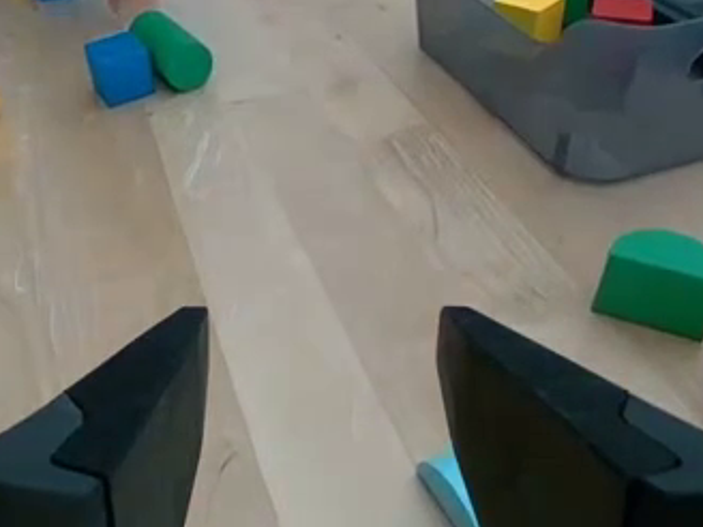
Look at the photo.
Which side of the green cylinder at (181,56) needs a block so the green block at (667,275) can't slide sideways into it, right or left, from the camera's view?
Answer:
Right
Suppose the green cylinder at (181,56) is rotated so it points at the green block at (667,275). Does it then point right or left in the camera's view?
Answer:
Right
In which direction, left or right, would the blue cube at (118,56) travel across the frame if it were taken away from the middle?
Answer:
Left
